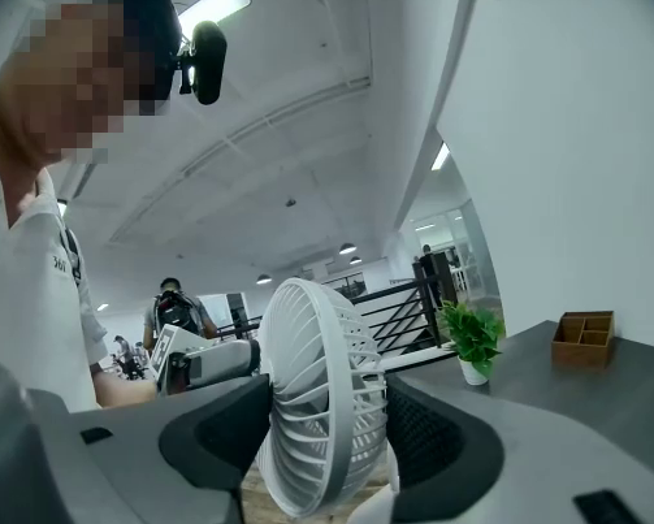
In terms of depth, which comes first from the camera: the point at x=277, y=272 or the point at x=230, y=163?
the point at x=230, y=163
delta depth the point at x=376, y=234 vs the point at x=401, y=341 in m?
2.51 m
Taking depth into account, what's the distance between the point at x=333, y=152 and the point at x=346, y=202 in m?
1.76 m
